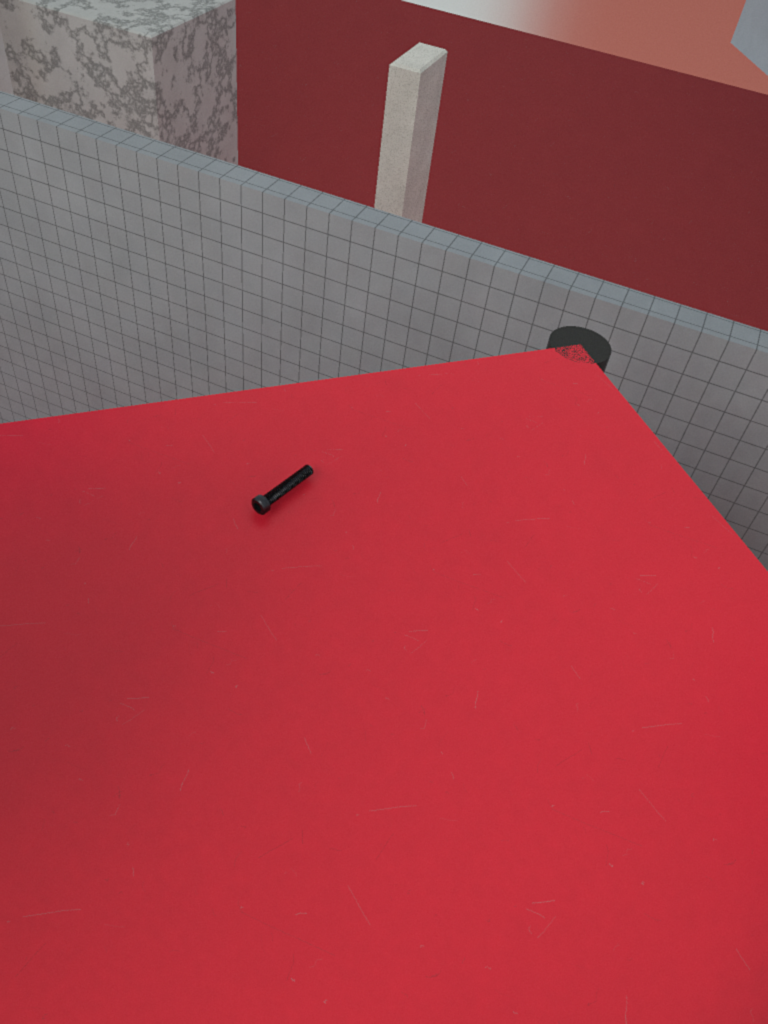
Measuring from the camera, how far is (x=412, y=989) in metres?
0.136

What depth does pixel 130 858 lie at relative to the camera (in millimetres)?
146

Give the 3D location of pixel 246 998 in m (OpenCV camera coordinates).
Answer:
(-0.021, 0.076, 0.133)

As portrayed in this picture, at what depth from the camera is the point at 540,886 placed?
0.492 ft

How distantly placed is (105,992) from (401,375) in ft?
0.550

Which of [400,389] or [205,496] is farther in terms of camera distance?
[400,389]

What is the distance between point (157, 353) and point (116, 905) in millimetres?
496

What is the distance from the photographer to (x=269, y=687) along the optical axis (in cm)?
17.1

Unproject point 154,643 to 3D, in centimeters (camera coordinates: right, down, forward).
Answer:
(-4.7, 2.7, 17.5)

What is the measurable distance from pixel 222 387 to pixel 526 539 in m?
0.417

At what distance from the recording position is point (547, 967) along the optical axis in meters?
0.141

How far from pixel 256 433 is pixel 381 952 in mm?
128

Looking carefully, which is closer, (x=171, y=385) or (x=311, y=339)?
(x=311, y=339)

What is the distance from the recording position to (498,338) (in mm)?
474

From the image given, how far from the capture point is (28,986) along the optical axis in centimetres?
13.1

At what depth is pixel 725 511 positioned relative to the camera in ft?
1.598
